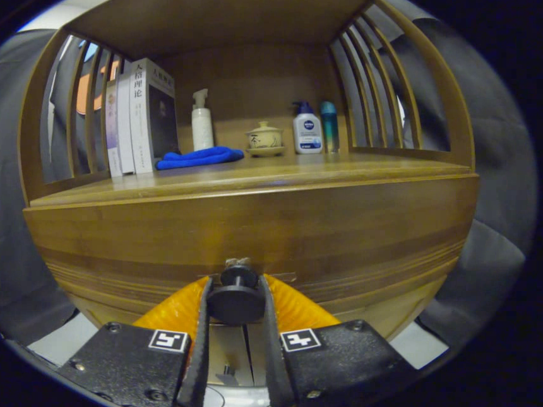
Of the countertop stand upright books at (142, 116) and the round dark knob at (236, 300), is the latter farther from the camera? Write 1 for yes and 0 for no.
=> 0
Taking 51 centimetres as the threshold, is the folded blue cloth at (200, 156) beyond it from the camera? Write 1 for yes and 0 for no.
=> 0
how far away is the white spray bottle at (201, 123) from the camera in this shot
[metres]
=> It's 0.416 metres away.
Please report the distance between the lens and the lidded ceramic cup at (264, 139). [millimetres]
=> About 422 millimetres from the camera.
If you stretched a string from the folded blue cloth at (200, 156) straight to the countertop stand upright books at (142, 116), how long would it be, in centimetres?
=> The distance is about 15.1 centimetres.
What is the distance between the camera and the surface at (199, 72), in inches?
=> 16.4 inches.
